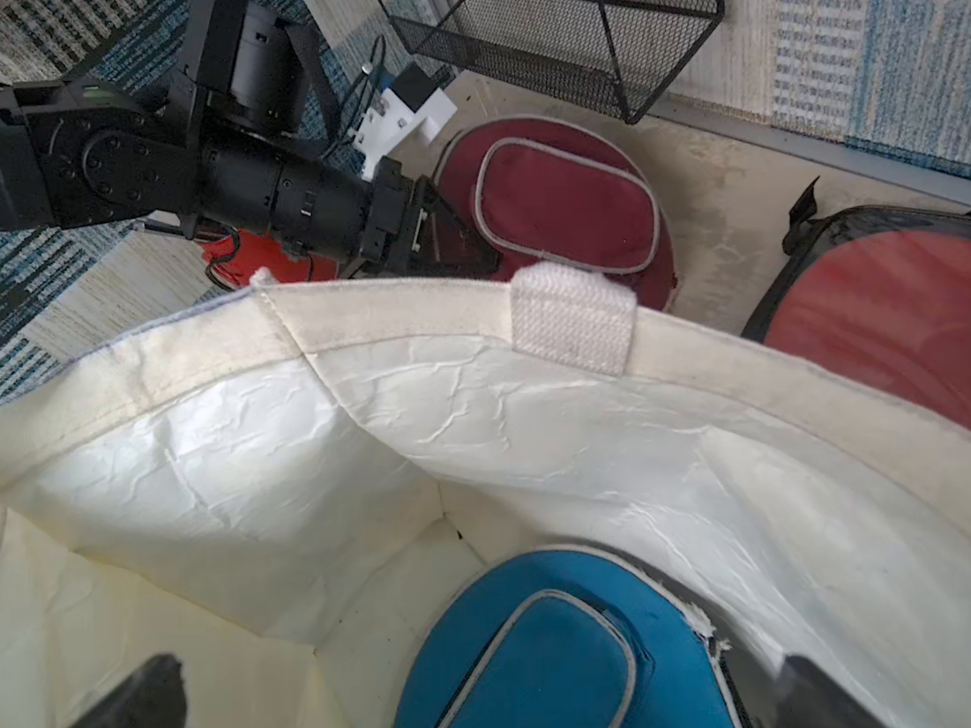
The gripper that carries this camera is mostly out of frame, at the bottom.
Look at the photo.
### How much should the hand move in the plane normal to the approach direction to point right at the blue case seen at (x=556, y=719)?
right 0.040 m, down 0.211 m

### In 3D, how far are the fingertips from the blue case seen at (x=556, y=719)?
0.258 m

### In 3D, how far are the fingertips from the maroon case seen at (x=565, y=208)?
0.431 m

